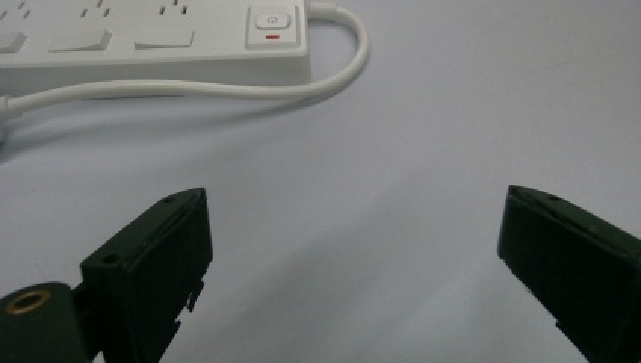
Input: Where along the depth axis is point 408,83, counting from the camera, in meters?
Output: 0.195m
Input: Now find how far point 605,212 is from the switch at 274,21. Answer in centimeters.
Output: 19.2cm
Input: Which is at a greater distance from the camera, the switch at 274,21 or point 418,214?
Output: the switch at 274,21
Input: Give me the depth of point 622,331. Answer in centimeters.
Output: 6.3cm
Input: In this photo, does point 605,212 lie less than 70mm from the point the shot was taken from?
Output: no
